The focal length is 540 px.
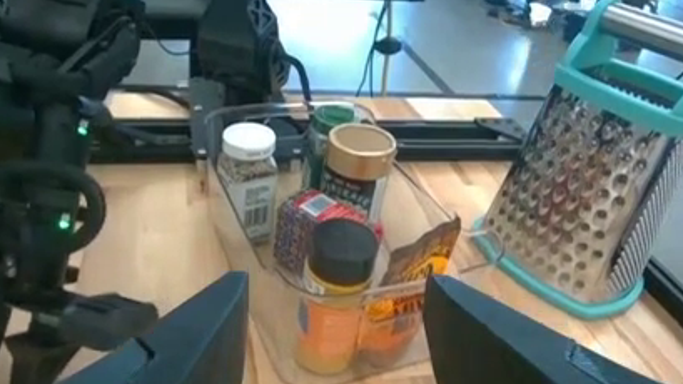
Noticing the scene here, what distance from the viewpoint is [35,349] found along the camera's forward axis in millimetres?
304

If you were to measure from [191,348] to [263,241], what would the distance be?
437 mm

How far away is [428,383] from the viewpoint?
0.413 metres

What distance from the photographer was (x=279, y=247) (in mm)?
478

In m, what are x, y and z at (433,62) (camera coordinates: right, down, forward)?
(0.576, -0.827, 3.533)

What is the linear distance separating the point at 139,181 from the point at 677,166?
0.496m

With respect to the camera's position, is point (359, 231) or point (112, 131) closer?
point (359, 231)

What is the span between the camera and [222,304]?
0.281ft

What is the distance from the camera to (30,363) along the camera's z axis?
0.306 meters

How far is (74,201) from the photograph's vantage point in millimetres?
297

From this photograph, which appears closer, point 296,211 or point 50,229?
point 50,229

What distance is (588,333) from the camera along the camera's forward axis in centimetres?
48.8

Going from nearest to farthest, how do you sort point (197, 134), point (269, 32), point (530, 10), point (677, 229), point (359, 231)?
point (359, 231) < point (269, 32) < point (197, 134) < point (677, 229) < point (530, 10)

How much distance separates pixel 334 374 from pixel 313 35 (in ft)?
10.596

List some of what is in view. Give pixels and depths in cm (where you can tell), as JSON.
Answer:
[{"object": "teal-handled grater", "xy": [602, 162], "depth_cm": 45.8}, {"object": "clear bin", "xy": [341, 339]}]

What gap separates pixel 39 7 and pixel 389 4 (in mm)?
1066

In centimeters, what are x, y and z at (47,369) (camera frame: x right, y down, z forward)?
(-18.0, 10.9, 31.4)

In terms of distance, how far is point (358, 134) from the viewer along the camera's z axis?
48.1cm
